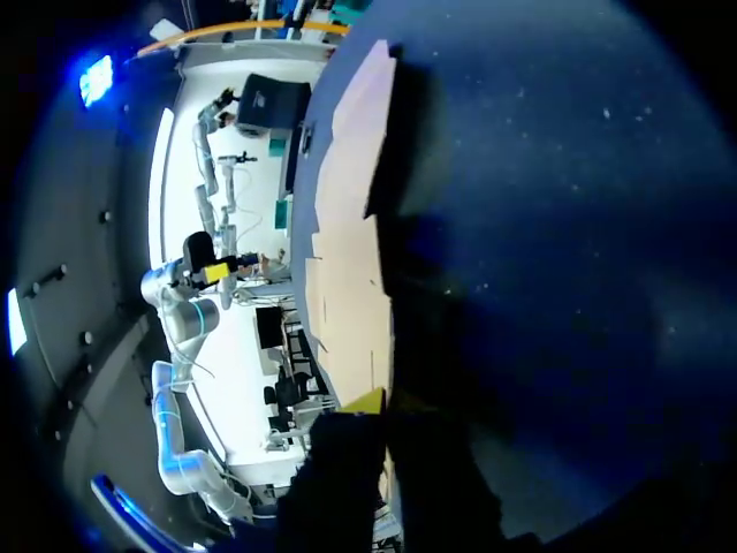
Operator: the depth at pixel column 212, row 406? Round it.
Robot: 118 in
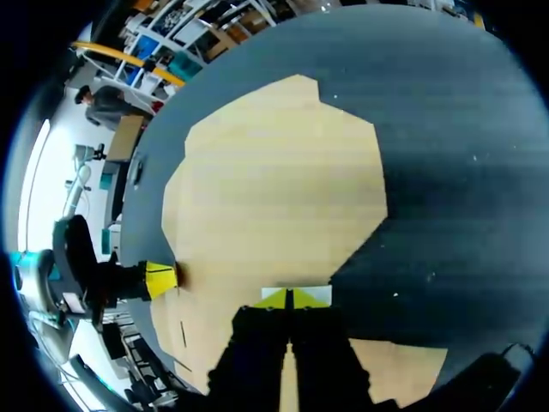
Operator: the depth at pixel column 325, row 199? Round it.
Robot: 4 in
